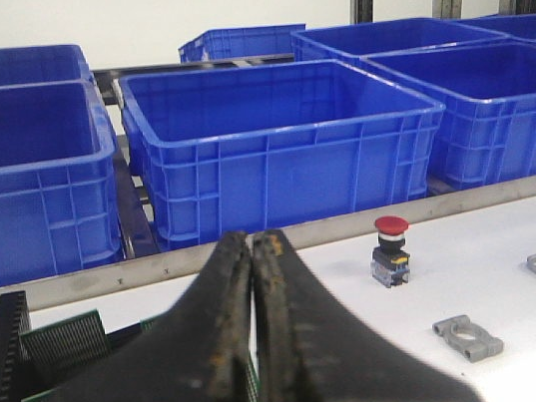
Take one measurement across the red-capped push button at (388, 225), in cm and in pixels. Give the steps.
Physical span: about 3.8 cm
Edge pixels: (375, 225), (408, 225)
Apparent span = 408 - 375 = 33 px
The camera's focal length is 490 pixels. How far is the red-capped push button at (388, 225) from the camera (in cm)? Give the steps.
Depth = focal length * physical span / apparent span = 490 * 3.8 / 33 = 56.4 cm
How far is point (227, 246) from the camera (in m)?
0.115
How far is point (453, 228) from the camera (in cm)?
72.1
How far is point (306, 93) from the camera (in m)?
0.970
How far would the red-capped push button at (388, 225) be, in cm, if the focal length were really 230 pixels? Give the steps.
Depth = focal length * physical span / apparent span = 230 * 3.8 / 33 = 26.5 cm
